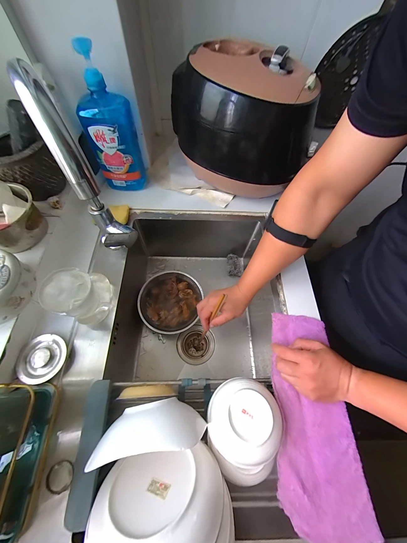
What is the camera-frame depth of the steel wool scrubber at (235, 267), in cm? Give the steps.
Opposite edges: (235, 254), (235, 277)
Physical size parallel to the image plane: about 7.7 cm
Size in the image = 277 - 254 = 23 px
Focal length: about 210 px
Depth = focal length * physical size / size in the image = 210 * 7.7 / 23 = 70.3 cm
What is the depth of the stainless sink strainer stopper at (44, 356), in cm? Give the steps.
Opposite edges: (17, 359), (66, 359)
Physical size parallel to the image plane: about 8.9 cm
Size in the image = 66 - 17 = 49 px
Depth = focal length * physical size / size in the image = 210 * 8.9 / 49 = 38.1 cm
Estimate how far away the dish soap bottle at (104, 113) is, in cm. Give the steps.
Opposite edges: (72, 39), (139, 190)
Physical size parallel to the image plane: about 39.3 cm
Size in the image = sqrt((139 - 72)^2 + (190 - 39)^2) = 165 px
Depth = focal length * physical size / size in the image = 210 * 39.3 / 165 = 50.0 cm
